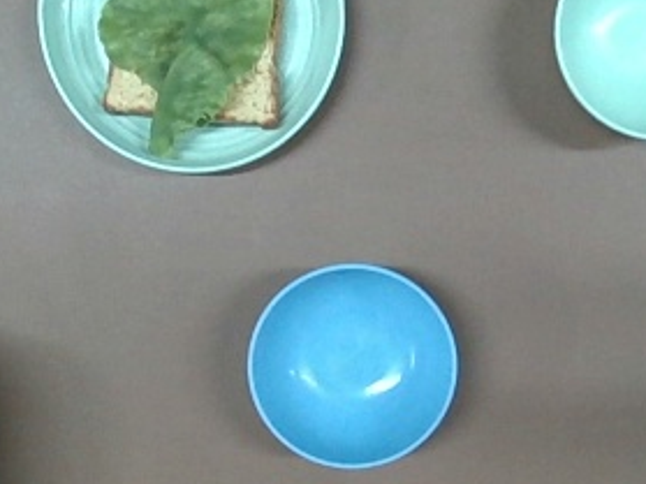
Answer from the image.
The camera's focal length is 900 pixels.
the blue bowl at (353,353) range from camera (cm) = 62.7
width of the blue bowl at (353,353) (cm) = 13.7
